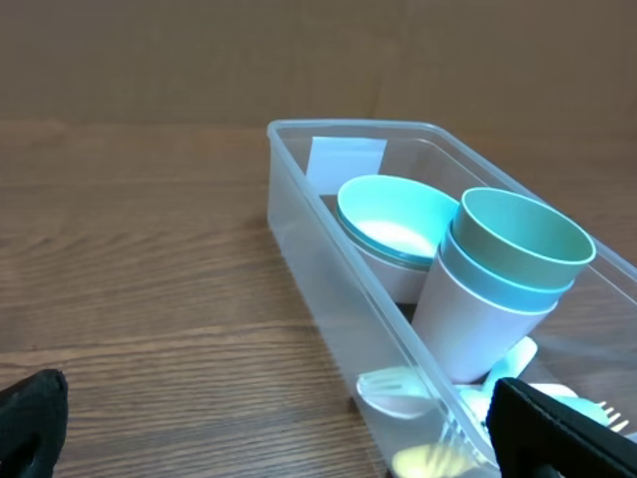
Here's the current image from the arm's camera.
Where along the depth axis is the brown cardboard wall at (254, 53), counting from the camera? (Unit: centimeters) Around 56.2 cm.
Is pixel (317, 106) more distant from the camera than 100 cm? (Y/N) N.
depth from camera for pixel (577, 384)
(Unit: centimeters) Approximately 31.9 cm.
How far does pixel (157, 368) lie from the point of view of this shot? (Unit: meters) About 0.271 m from the camera.
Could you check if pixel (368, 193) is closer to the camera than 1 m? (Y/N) Y.
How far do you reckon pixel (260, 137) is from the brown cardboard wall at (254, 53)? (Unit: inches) Looks like 4.3 in.
